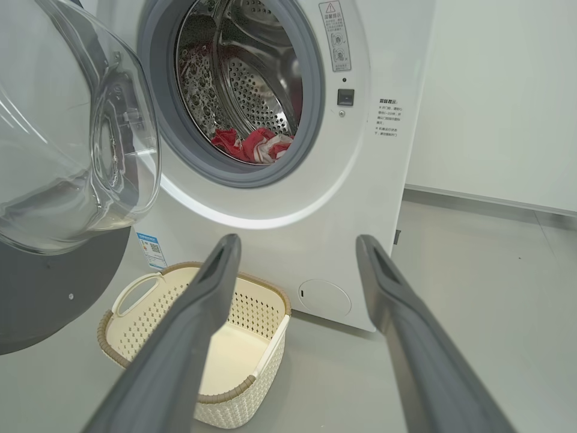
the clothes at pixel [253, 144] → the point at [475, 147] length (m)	0.683
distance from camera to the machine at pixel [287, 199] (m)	0.485
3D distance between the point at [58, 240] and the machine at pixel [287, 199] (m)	0.308
